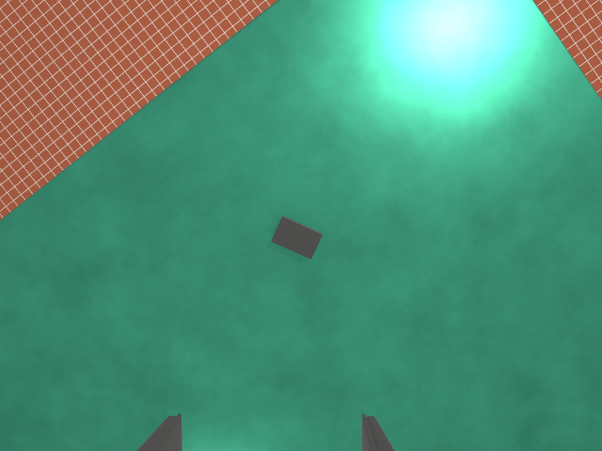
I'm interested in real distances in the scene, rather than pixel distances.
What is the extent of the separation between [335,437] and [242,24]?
1145 millimetres

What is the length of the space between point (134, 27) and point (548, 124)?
3.938 feet

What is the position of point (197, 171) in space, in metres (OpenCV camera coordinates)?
(-0.100, -0.052, 0.455)

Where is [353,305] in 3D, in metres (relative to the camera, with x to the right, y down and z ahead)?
(0.051, 0.079, 0.464)

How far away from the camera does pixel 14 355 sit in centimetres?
47.7

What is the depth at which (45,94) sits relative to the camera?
1334 millimetres

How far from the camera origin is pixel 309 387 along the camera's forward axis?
1.552ft

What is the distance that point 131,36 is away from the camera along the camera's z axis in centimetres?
131.3

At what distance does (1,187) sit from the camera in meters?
1.363

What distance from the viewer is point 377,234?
1.497ft

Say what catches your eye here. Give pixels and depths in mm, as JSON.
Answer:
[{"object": "block", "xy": [296, 237], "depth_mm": 445}]

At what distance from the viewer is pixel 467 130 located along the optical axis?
44.5cm

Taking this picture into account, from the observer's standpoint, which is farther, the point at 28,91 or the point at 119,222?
the point at 28,91

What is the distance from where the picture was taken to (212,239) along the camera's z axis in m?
0.461

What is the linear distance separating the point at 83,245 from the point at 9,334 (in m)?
0.120

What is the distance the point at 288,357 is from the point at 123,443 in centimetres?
19.3

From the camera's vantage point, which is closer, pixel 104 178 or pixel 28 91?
pixel 104 178

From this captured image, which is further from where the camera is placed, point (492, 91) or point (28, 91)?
point (28, 91)
